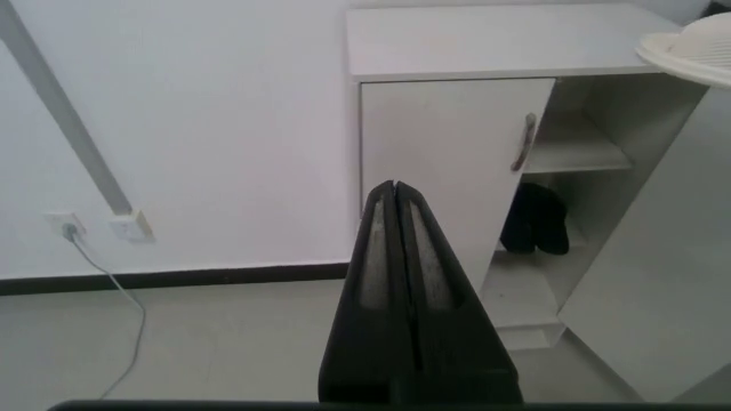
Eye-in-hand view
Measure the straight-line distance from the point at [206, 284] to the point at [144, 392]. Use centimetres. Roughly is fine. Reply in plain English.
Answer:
Just about 36 cm.
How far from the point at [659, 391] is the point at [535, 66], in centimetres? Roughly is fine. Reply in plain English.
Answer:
~79 cm
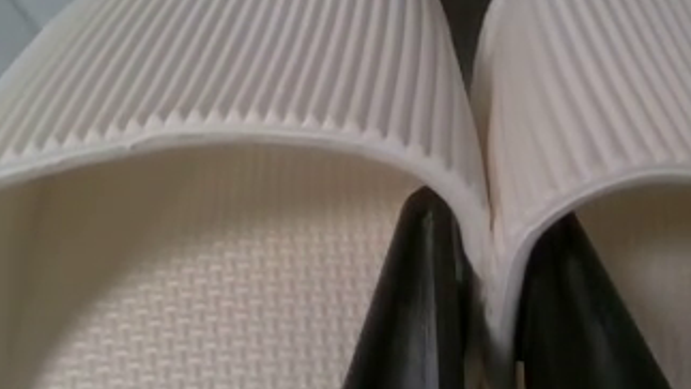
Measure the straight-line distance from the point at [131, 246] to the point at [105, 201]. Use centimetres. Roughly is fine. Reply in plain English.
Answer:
Just about 1 cm.
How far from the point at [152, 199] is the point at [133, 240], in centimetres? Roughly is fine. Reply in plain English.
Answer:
~1 cm
